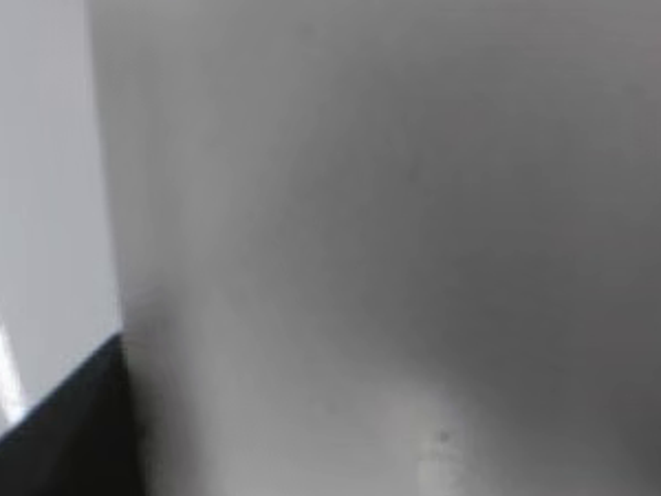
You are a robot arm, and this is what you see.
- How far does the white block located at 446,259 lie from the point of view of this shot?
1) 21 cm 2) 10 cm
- 2
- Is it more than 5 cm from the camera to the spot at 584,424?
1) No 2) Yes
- 2
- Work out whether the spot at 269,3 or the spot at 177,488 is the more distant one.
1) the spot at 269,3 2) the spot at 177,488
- 2
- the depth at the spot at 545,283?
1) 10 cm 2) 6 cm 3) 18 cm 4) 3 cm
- 1
